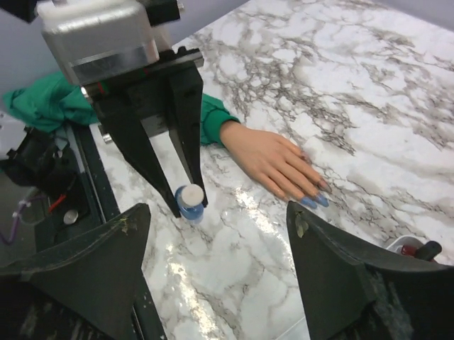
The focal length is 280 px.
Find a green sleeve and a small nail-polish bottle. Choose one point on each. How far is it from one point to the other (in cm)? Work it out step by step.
Green sleeve: pixel (213, 115), depth ≈ 47.9 cm
Small nail-polish bottle: pixel (189, 195), depth ≈ 22.5 cm
Gap across the image ≈ 11.6 cm
Depth gap = 47.9 - 22.5 = 25.4 cm
Total distance = sqrt(gap across the image^2 + depth gap^2) = sqrt(11.6^2 + 25.4^2) = 27.9 cm
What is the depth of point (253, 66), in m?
0.61
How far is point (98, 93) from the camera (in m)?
0.17
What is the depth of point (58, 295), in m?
0.07
